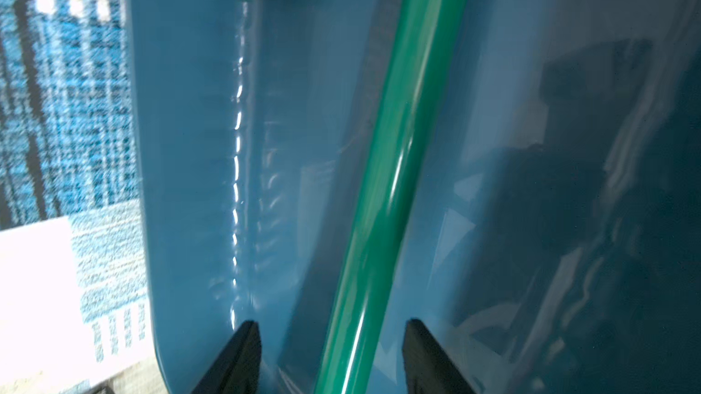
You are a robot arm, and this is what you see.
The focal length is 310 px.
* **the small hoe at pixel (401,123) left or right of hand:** right
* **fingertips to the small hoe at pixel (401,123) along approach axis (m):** 0.041
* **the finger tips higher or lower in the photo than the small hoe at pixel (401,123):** lower
